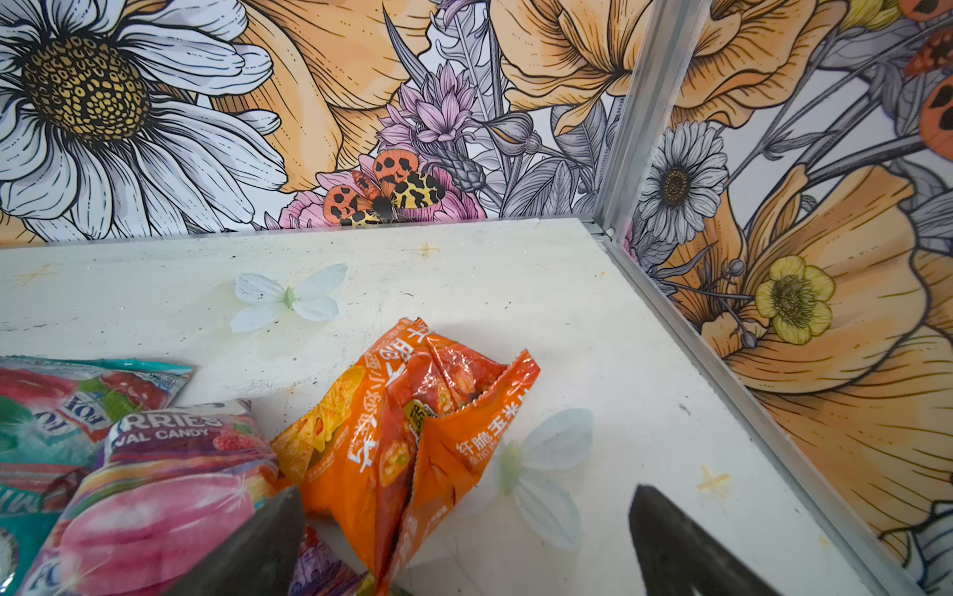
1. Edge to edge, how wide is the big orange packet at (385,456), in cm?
About 10.1 centimeters.
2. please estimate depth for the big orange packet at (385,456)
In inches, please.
About 5.3 inches.
